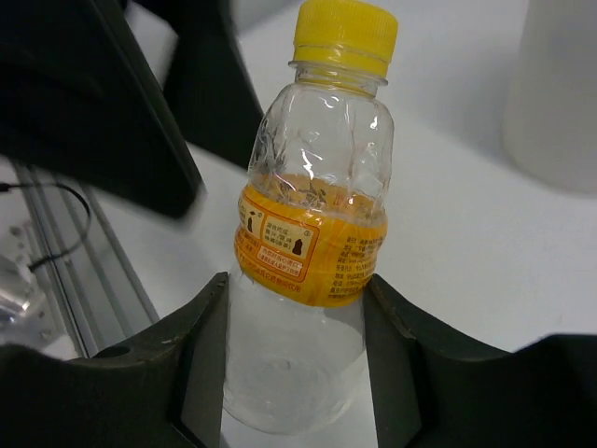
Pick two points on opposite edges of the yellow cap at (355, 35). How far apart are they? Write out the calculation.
True size ≈ 3.4 cm
Edge pixels: (297, 25), (394, 43)
Apparent size = √((394 − 297)² + (43 − 25)²) = 99 px
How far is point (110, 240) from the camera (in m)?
0.44
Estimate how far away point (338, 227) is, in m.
0.12
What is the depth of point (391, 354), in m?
0.09
